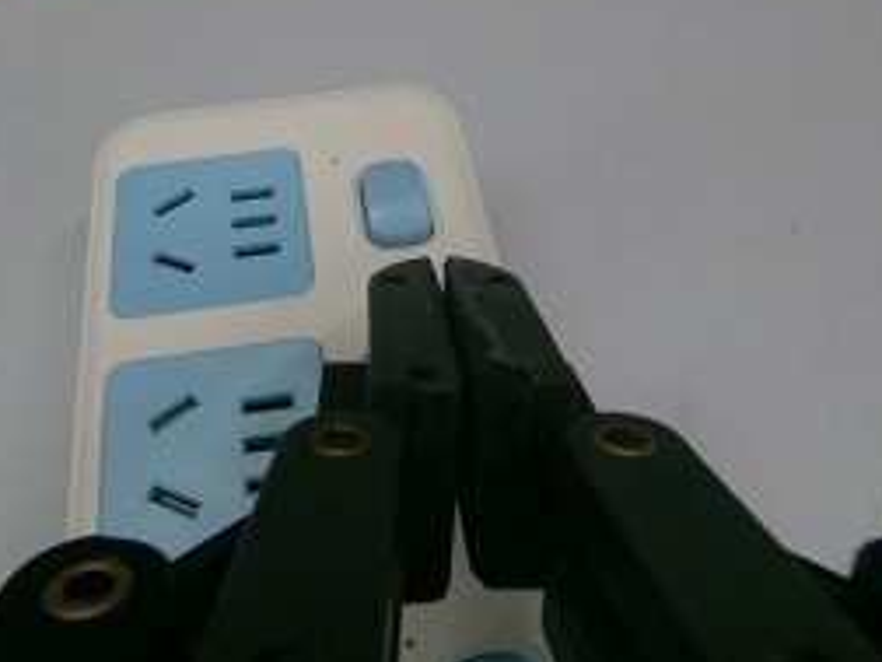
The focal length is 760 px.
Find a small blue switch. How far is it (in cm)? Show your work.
Position in the image: (393, 187)
Endpoints: (366, 209), (425, 198)
Span in the image = sqrt((425 - 366)^2 + (209 - 198)^2) = 60 px
True span: about 1.0 cm
Distance from the camera = focal length * true span / span in the image = 760 * 1.0 / 60 = 12.7 cm
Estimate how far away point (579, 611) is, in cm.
7.3
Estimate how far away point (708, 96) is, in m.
0.187
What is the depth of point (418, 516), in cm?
7.9
